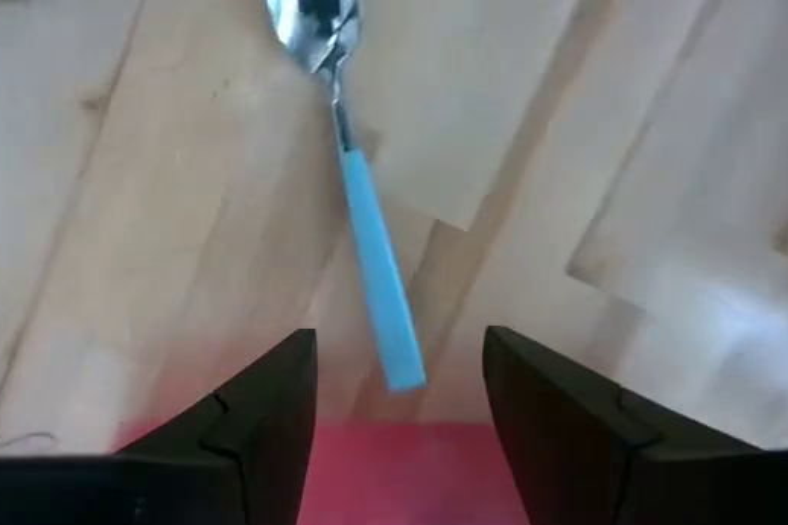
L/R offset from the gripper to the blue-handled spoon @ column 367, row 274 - 1.0 cm to the left
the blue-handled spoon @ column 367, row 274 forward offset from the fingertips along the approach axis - 7.3 cm
